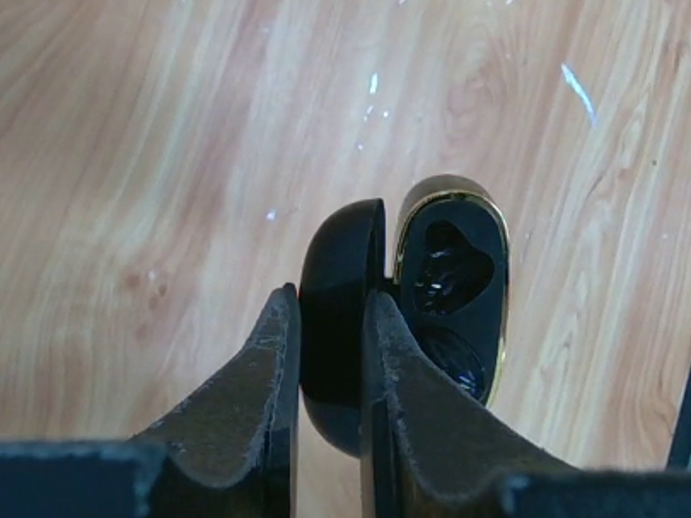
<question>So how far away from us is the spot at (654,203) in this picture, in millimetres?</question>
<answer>366 millimetres.</answer>
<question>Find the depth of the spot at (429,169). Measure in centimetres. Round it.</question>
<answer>32 centimetres.</answer>
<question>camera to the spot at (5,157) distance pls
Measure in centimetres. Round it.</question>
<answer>25 centimetres.</answer>
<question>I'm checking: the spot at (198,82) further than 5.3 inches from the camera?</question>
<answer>Yes.</answer>
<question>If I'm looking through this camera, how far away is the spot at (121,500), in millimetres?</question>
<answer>33 millimetres.</answer>
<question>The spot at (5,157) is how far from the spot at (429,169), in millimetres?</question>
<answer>166 millimetres.</answer>
